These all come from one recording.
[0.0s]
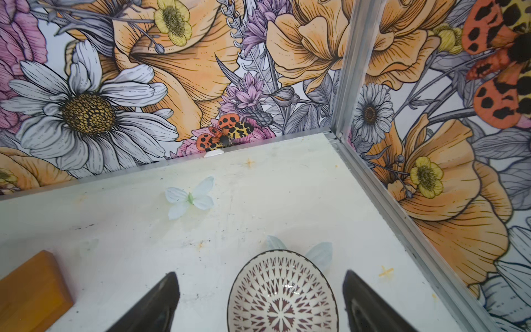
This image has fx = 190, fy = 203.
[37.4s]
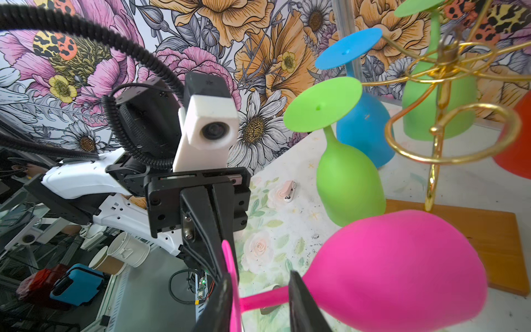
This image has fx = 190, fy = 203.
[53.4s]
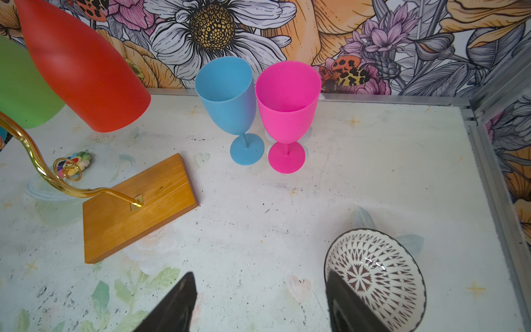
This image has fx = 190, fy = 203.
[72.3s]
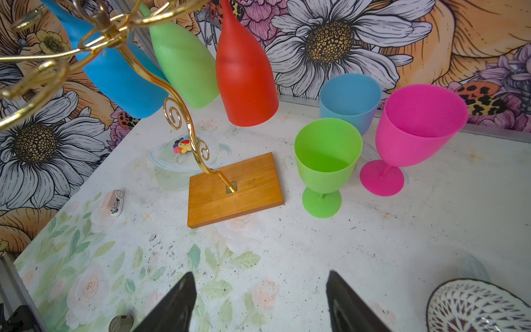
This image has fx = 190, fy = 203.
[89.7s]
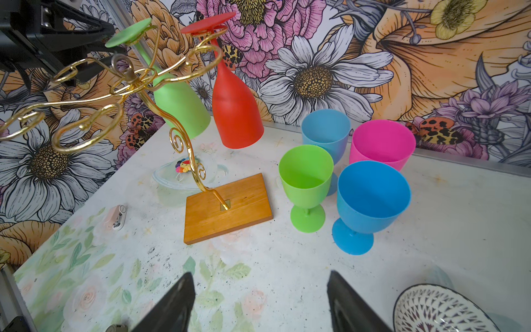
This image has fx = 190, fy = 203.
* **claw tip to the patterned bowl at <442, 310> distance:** 33.7 cm
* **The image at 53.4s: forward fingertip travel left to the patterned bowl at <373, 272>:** 11.7 cm
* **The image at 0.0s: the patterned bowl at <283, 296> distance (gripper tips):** 17.6 cm
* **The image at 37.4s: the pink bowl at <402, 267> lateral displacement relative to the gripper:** Right 8.6 cm
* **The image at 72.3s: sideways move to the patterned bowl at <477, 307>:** Right 27.9 cm
